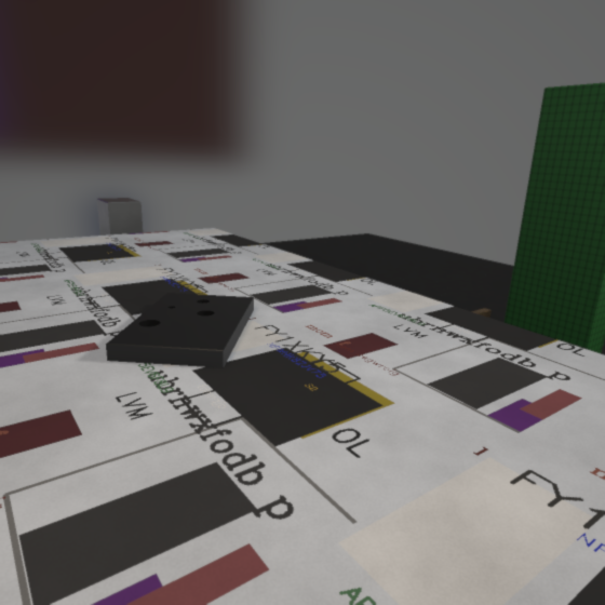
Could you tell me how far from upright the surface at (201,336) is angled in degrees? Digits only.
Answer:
90
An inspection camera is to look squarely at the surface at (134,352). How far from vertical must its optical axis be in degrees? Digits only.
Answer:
90
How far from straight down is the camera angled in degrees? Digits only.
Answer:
72
